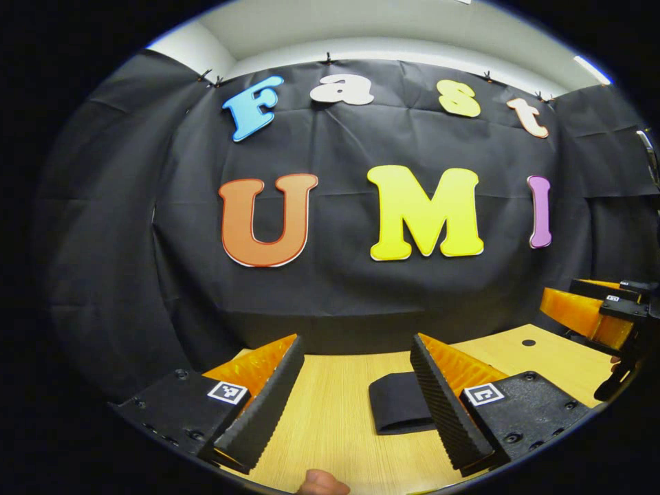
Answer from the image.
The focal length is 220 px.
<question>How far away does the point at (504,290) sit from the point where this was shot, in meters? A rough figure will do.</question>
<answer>0.51 m</answer>
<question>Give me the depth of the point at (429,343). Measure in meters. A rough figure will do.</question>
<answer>0.11 m</answer>
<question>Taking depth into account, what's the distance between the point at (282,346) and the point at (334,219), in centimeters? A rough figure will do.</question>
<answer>47 cm</answer>
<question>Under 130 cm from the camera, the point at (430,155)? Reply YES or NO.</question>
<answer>YES</answer>
